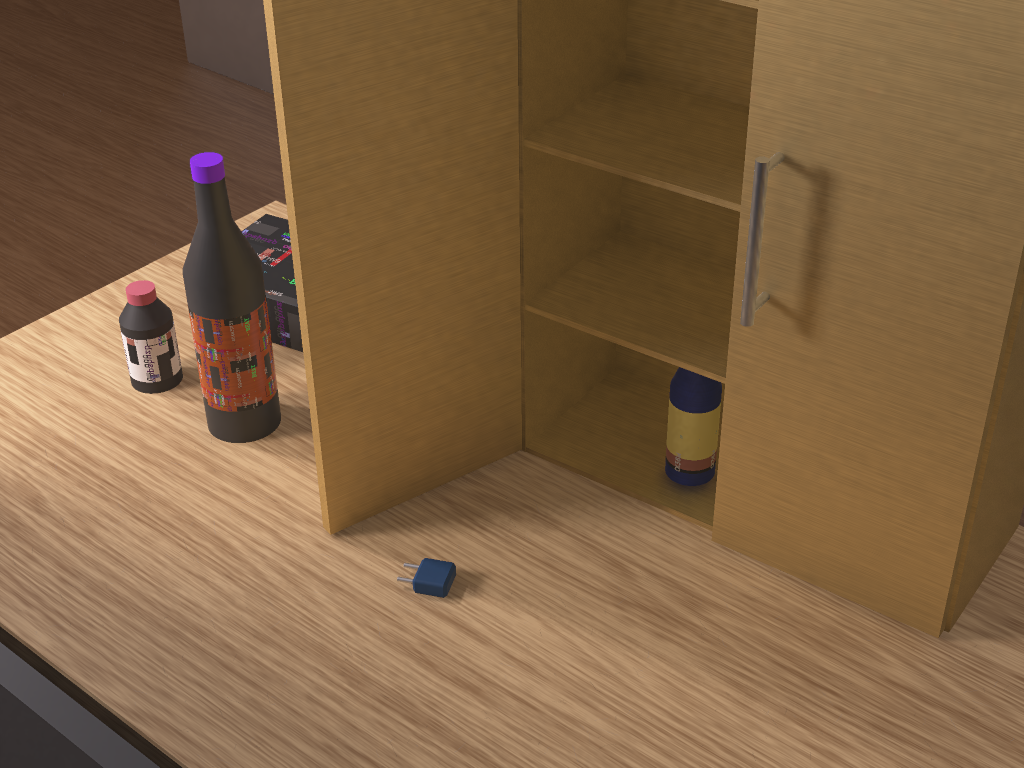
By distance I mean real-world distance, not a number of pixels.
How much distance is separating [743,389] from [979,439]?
20.5 centimetres

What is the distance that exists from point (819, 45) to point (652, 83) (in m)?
0.336

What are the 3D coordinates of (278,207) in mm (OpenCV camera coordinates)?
(-303, -229, 1911)

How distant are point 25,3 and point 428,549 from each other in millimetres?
3470

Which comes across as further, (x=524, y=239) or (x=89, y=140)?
(x=89, y=140)

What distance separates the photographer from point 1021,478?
1.311 m

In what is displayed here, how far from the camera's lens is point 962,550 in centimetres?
121.8

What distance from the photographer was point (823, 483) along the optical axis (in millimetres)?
1252

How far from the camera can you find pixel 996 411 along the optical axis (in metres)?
1.133

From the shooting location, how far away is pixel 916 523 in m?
1.214

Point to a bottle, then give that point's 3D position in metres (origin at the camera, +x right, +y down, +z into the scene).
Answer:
(692,428), at (0.170, 0.042, 1.386)

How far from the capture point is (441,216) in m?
1.274

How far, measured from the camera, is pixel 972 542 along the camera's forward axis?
1.222 metres

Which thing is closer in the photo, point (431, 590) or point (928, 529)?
point (928, 529)

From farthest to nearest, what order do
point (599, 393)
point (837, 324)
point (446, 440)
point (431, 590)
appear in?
point (599, 393)
point (446, 440)
point (431, 590)
point (837, 324)

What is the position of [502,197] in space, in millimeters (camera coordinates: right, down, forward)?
(-8, -165, 1306)

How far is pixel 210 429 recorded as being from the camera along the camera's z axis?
59.51 inches

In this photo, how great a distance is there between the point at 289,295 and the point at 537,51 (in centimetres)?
48.6
